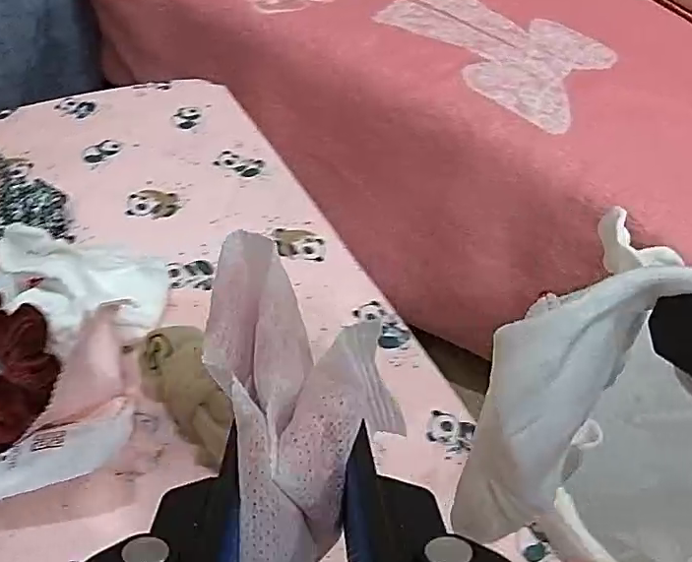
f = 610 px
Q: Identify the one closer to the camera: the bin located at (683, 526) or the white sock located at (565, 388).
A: the white sock
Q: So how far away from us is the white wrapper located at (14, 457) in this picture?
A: approximately 22.5 cm
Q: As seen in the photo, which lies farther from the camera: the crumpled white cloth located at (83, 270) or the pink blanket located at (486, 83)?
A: the pink blanket
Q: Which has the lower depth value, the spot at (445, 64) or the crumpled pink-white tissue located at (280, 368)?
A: the crumpled pink-white tissue located at (280, 368)
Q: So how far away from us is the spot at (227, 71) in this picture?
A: approximately 56.9 cm
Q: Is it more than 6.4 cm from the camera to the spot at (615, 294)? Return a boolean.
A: true
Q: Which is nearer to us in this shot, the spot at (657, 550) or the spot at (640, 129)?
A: the spot at (657, 550)
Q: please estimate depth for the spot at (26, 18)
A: approximately 60.7 cm
